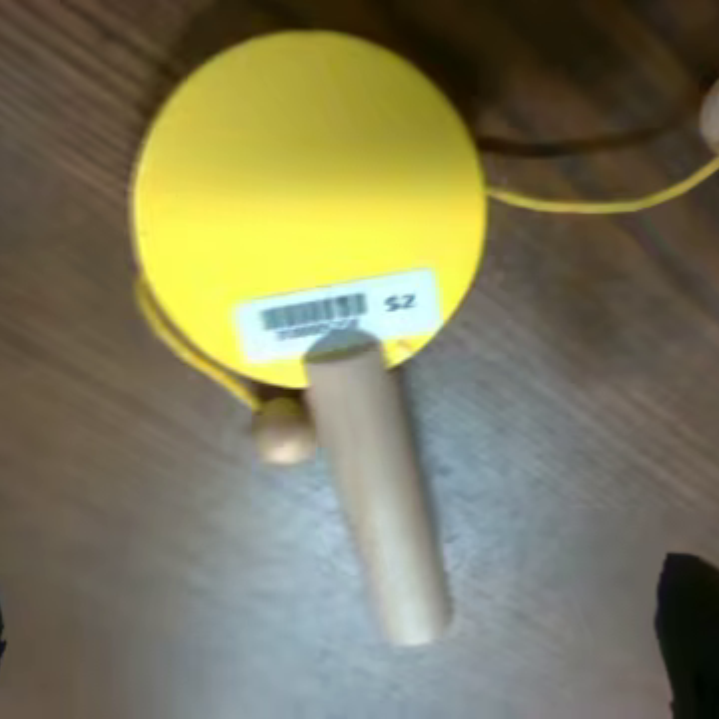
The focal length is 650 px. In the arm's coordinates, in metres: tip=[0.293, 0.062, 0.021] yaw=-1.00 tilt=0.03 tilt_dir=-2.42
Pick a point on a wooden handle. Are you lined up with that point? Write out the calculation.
Wooden handle: pixel (352, 396)
Spot straight below the gripper: (309, 460)
Gap right in the image ≈ 0.007 m
Gap up in the image ≈ 0.023 m
Image right, in the arm's axes = (cos(yaw), sin(yaw)) = (cos(-1.00), sin(-1.00)) = (0.540, -0.841)
Image up, in the arm's axes = (-sin(yaw), cos(yaw)) = (0.841, 0.540)
Move = gap right × image right + gap up × image up = 0.007 × (0.540, -0.841) + 0.023 × (0.841, 0.540) = (0.023, 0.007) m
Target = tip + move = (0.293, 0.062) + (0.023, 0.007) = (0.316, 0.069) m
Distance to move = √(0.023² + 0.007²) = 0.024 m
Lined up (within 0.02 m)? 0.024 ≥ 0.02, so no
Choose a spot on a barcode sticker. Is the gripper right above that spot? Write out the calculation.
Barcode sticker: pixel (384, 306)
Spot straight below the gripper: (309, 460)
Gap right in the image ≈ 0.011 m
Gap up in the image ≈ 0.037 m
Image right, in the arm's axes = (cos(yaw), sin(yaw)) = (cos(-1.00), sin(-1.00)) = (0.540, -0.841)
Image up, in the arm's axes = (-sin(yaw), cos(yaw)) = (0.841, 0.540)
Move = gap right × image right + gap up × image up = 0.011 × (0.540, -0.841) + 0.037 × (0.841, 0.540) = (0.037, 0.011) m
Target = tip + move = (0.293, 0.062) + (0.037, 0.011) = (0.330, 0.073) m
Distance to move = √(0.037² + 0.011²) = 0.039 m
Lined up (within 0.02 m)? 0.039 ≥ 0.02, so no
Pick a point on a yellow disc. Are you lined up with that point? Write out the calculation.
Yellow disc: pixel (308, 180)
Spot straight below the gripper: (309, 460)
Gap right in the image ≈ 0.000 m
Gap up in the image ≈ 0.056 m
Image right, in the arm's axes = (cos(yaw), sin(yaw)) = (cos(-1.00), sin(-1.00)) = (0.540, -0.841)
Image up, in the arm's axes = (-sin(yaw), cos(yaw)) = (0.841, 0.540)
Move = gap right × image right + gap up × image up = 0.000 × (0.540, -0.841) + 0.056 × (0.841, 0.540) = (0.047, 0.030) m
Target = tip + move = (0.293, 0.062) + (0.047, 0.030) = (0.340, 0.092) m
Distance to move = √(0.047² + 0.030²) = 0.056 m
Lined up (within 0.02 m)? 0.056 ≥ 0.02, so no
